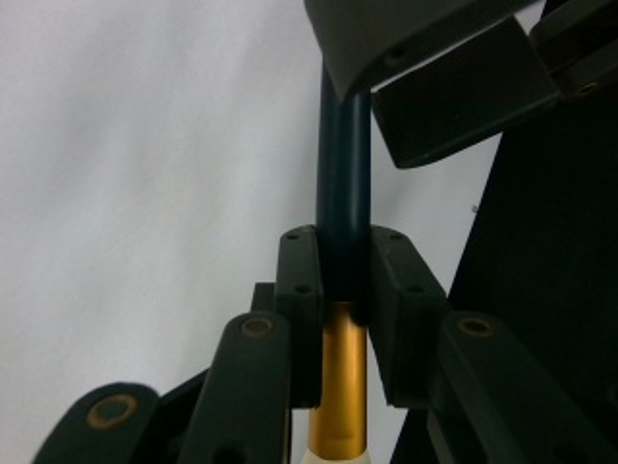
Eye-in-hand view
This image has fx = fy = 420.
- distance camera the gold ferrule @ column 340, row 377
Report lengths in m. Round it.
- 0.10 m
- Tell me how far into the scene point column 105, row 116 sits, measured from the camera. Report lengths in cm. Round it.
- 15 cm
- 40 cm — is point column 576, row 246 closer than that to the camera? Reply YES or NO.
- YES
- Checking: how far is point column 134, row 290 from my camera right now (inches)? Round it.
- 6 in
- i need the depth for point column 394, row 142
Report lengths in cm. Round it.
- 11 cm
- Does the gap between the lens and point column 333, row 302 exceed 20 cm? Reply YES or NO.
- NO
